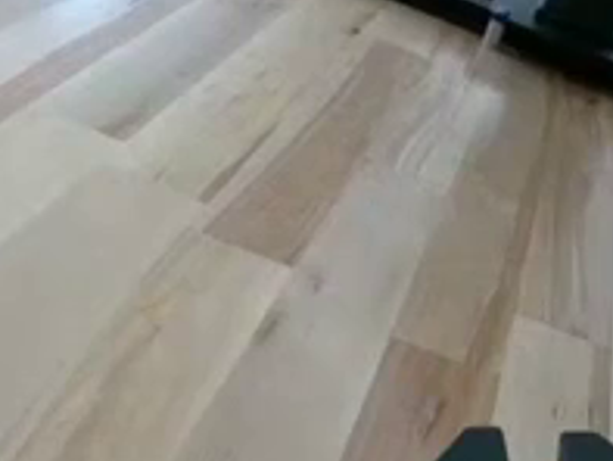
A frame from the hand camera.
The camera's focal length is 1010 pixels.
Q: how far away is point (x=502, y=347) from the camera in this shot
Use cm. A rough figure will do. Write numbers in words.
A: thirty-nine centimetres
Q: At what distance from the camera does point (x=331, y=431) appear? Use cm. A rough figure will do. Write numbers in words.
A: thirty-two centimetres
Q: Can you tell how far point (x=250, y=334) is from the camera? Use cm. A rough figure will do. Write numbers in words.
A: thirty-five centimetres
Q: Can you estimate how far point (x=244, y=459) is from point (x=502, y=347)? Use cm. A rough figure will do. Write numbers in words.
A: thirteen centimetres
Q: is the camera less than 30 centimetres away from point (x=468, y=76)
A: no
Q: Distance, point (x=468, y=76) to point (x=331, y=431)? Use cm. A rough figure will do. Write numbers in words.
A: forty centimetres
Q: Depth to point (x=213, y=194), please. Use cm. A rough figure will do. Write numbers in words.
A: forty-two centimetres
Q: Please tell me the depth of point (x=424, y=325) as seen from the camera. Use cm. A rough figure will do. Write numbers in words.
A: thirty-nine centimetres
